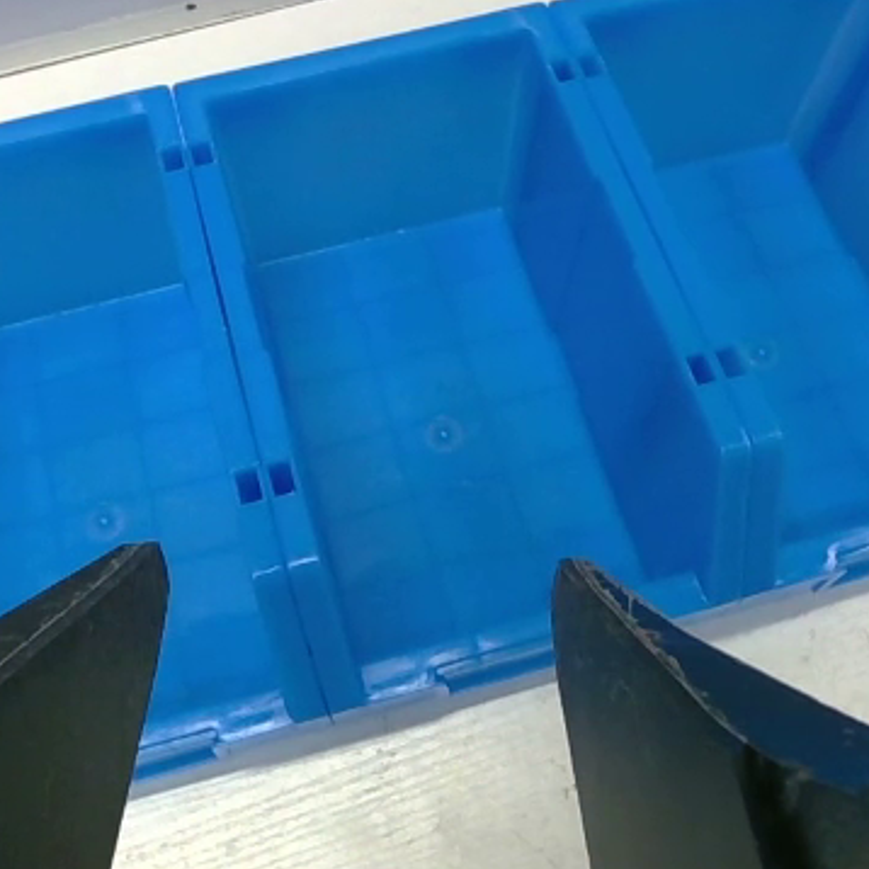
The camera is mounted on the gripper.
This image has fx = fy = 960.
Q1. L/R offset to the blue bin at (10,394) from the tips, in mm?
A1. It comes to 171 mm to the left.

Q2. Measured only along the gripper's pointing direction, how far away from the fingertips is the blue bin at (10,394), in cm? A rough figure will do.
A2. 22 cm ahead.

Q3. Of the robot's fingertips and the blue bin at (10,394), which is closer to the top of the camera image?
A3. The blue bin at (10,394) is nearer the top of the camera image than the robot's fingertips.

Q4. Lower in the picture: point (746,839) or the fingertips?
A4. Point (746,839) is lower in the picture.

